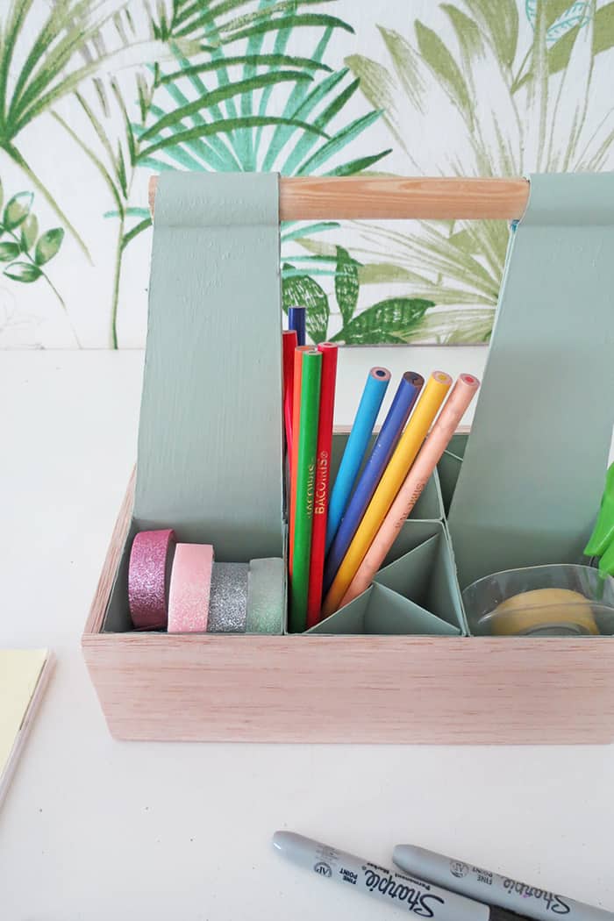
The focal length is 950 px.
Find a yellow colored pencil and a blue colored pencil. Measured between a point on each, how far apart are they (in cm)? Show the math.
Yellow colored pencil: at (389, 485), depth ≈ 35.9 cm
Blue colored pencil: at (374, 471), depth ≈ 36.3 cm
Difference in the image plane ≈ 0.8 cm
Depth difference = 36.3 − 35.9 = 0.4 cm
Distance = √(difference in the image plane² + depth difference²) = √(0.8² + 0.4²) = 0.9 cm
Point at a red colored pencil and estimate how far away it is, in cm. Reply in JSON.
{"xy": [321, 481], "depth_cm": 35.5}
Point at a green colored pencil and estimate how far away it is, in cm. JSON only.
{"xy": [303, 487], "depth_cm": 35.0}
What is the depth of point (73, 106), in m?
0.504
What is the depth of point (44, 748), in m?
0.375
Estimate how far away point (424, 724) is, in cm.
37.1
